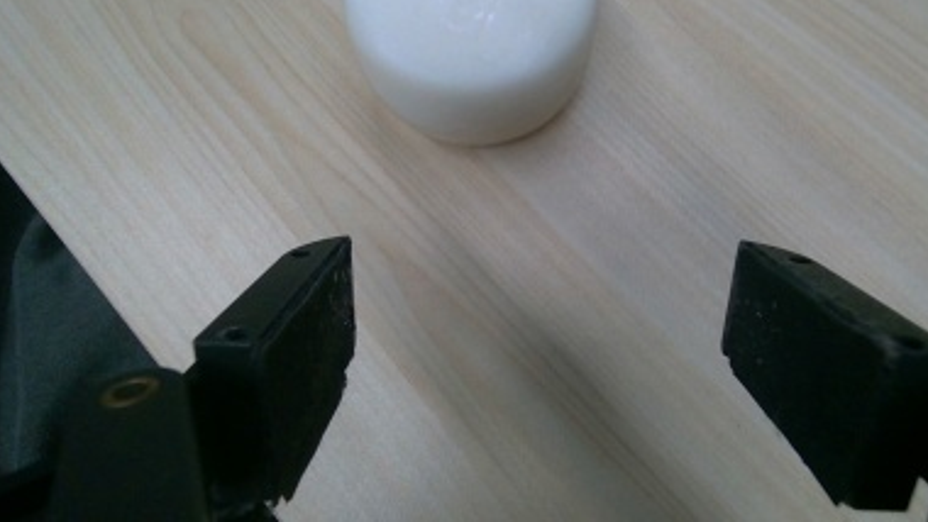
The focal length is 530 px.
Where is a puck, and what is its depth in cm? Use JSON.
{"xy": [472, 30], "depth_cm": 12.3}
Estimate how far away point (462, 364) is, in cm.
14.4
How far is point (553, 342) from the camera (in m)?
0.145
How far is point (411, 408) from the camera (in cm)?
14.2
